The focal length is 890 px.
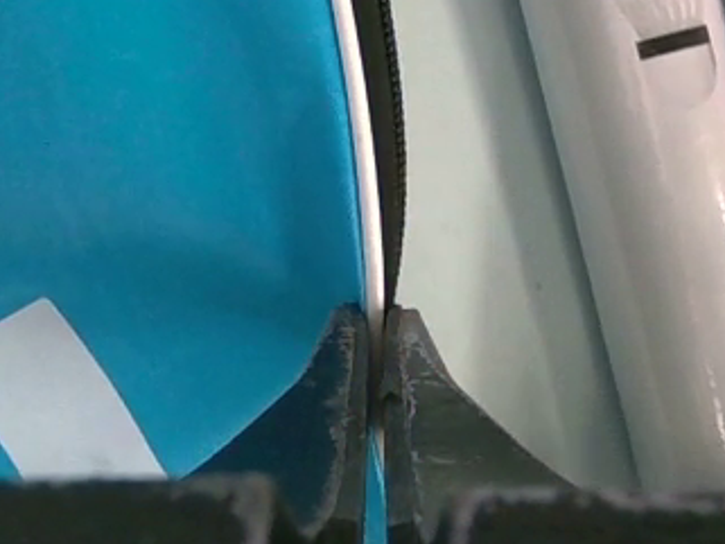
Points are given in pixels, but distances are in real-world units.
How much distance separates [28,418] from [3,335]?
19 millimetres

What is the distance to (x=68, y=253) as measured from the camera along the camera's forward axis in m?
0.18

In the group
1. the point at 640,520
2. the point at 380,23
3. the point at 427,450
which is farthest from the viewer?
the point at 380,23

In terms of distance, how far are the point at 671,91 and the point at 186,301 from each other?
0.583ft

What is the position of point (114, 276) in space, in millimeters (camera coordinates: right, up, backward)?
(-51, -1, -183)

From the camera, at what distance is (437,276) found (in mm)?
300

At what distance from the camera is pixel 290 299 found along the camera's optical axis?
17.6 centimetres

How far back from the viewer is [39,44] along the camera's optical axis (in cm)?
16.7

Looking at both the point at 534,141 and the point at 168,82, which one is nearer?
the point at 168,82

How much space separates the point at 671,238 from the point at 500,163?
0.218ft

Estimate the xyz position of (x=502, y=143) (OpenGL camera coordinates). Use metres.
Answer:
(0.051, 0.047, -0.318)

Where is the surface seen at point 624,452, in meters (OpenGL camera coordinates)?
(0.101, -0.069, -0.339)

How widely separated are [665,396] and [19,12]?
0.23 m

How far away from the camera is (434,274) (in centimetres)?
30.0

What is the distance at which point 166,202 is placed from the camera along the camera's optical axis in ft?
0.57

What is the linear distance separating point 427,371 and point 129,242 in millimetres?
88

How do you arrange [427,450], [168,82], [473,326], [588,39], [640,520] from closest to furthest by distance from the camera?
[640,520], [427,450], [168,82], [588,39], [473,326]

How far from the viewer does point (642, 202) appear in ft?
0.95

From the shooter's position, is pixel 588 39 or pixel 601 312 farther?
pixel 601 312

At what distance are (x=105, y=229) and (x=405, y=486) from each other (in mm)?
118

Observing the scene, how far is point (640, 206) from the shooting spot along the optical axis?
0.948 feet

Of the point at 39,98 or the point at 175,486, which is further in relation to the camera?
the point at 39,98

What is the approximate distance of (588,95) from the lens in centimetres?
28.9
